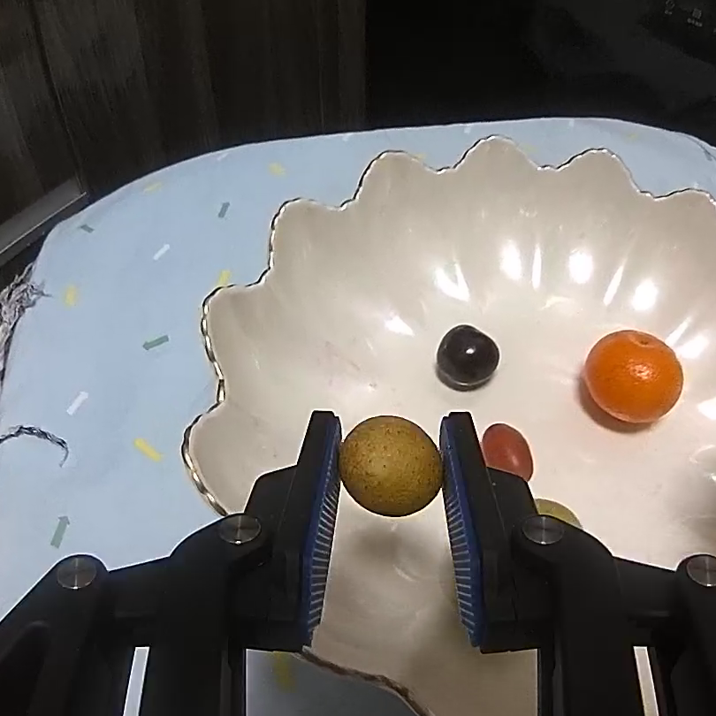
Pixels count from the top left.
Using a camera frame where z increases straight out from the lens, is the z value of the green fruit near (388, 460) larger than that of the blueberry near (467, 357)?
no

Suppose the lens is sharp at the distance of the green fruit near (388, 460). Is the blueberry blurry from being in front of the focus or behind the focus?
behind the focus

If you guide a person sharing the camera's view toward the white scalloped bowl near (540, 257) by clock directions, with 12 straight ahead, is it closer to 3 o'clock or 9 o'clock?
3 o'clock

